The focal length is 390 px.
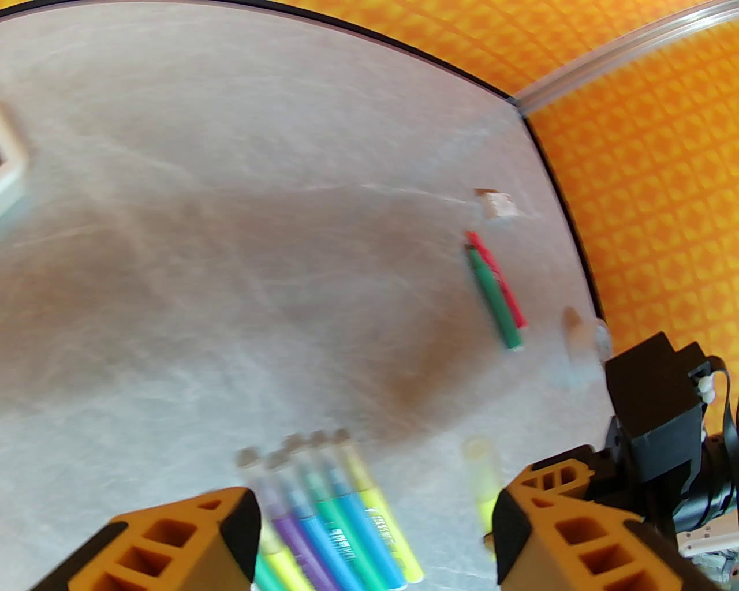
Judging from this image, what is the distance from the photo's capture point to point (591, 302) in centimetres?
59.7

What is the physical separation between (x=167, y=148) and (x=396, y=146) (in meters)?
0.23

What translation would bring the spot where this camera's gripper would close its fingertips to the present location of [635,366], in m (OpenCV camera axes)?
(0.109, -0.024, 0.030)

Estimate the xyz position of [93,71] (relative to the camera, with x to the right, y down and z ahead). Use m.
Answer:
(-0.209, -0.183, 0.187)

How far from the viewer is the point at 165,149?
21.9cm

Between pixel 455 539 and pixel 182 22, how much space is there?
0.53 m

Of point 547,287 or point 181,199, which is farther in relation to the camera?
point 547,287

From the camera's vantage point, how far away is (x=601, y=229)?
2.070 ft

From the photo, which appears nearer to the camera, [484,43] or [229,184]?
[229,184]

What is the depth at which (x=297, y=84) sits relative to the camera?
1.003 feet

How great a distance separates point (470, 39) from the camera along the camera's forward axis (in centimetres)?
47.9

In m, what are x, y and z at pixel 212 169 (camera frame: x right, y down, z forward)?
(-0.107, -0.097, 0.238)

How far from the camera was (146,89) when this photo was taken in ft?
0.71

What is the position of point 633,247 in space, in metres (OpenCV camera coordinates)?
(0.498, -0.118, 0.586)

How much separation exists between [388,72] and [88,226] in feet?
1.24

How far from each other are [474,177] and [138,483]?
455mm

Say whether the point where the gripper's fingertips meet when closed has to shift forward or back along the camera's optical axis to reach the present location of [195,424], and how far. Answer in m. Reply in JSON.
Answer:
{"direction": "forward", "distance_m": 0.104}

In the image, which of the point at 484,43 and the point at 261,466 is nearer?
the point at 261,466

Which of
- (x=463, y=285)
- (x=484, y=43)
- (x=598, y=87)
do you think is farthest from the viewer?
(x=598, y=87)

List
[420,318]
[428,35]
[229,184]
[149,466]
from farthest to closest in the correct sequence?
1. [428,35]
2. [420,318]
3. [229,184]
4. [149,466]

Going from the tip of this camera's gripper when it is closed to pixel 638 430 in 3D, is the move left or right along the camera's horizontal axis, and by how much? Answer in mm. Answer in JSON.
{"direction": "right", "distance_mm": 98}

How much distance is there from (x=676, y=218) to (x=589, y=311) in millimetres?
257

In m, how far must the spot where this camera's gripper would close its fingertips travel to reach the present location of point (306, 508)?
0.14

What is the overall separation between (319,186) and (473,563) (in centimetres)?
35.8

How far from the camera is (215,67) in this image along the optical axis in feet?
0.84

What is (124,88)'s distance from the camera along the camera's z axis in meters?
0.20

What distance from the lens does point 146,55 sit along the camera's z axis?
0.22 meters
